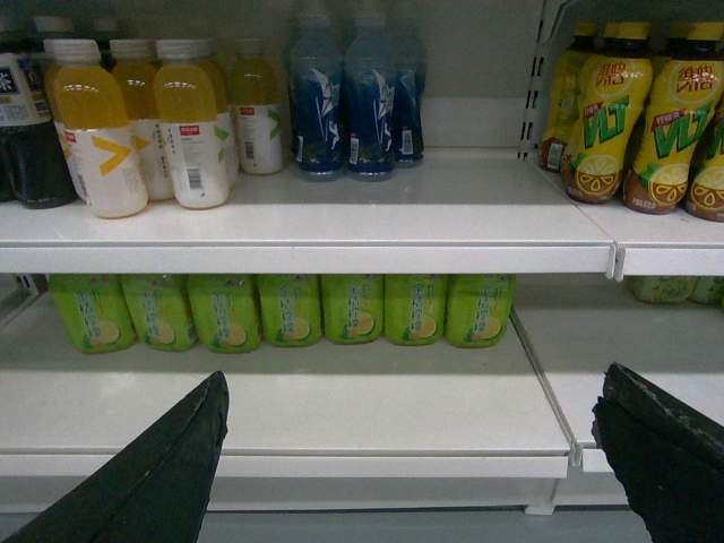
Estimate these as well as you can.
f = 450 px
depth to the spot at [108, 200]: 51.4 cm.
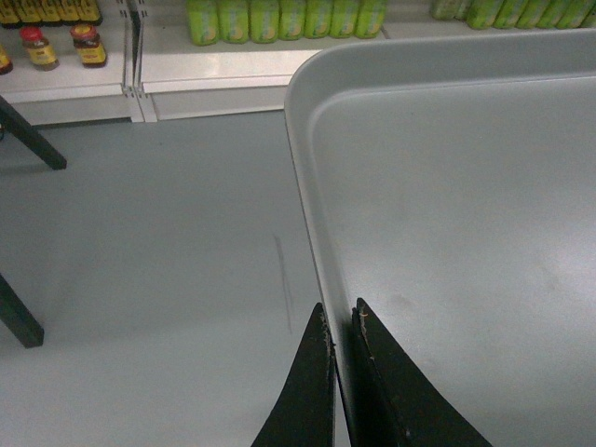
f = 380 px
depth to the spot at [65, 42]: 123.4 cm.
